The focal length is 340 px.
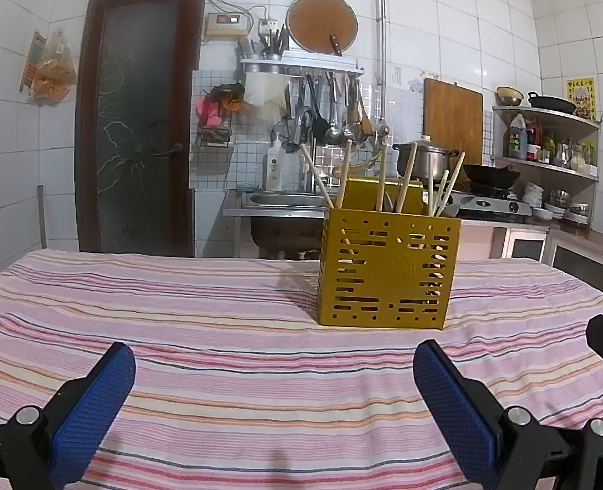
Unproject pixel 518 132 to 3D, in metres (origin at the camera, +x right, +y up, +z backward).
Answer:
(1.314, 0.670, -1.653)

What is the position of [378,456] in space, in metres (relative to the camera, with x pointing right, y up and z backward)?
(0.054, -0.139, -0.190)

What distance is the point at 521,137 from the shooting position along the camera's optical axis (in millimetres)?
1639

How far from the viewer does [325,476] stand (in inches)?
6.83

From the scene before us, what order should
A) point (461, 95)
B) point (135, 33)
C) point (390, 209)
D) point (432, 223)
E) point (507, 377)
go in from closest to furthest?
point (507, 377), point (432, 223), point (390, 209), point (135, 33), point (461, 95)

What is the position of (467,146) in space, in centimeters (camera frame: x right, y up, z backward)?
(98.8, 57.5, -177.2)

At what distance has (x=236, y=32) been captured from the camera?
4.582 feet

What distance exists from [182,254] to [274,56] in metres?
1.088

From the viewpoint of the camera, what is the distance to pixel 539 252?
4.571 feet

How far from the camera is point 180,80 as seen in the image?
4.760 feet

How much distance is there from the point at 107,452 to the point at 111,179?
1.680 m

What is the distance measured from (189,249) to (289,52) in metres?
1.118

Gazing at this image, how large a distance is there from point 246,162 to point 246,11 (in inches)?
31.51

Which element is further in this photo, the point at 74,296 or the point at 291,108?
the point at 291,108

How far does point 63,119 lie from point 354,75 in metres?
1.529

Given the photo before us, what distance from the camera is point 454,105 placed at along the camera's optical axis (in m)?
1.702

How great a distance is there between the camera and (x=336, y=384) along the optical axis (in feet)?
0.875

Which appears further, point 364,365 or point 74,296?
point 74,296

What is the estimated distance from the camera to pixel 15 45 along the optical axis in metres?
0.949

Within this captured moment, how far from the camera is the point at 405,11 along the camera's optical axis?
5.033ft

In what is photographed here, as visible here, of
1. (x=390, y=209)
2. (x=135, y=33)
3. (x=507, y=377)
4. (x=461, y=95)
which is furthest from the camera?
(x=461, y=95)

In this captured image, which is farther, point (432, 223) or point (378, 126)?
point (378, 126)

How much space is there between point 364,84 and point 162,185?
3.791ft
